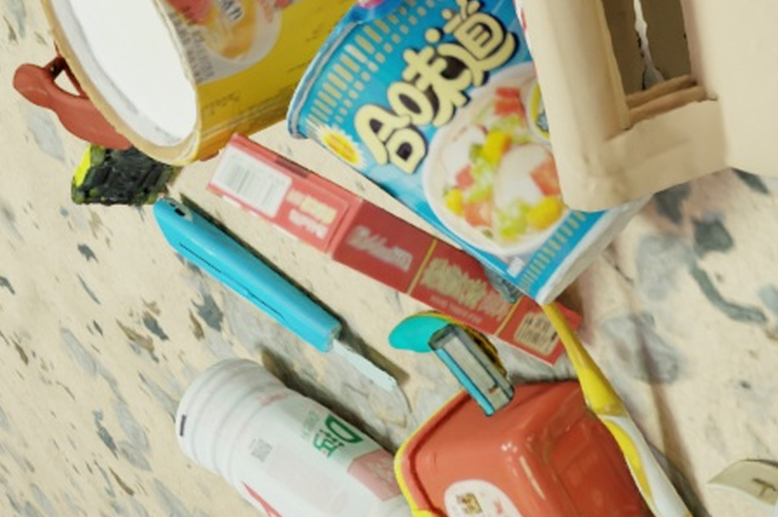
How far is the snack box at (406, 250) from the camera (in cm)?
61.7
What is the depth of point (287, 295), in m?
0.844
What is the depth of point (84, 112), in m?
0.714
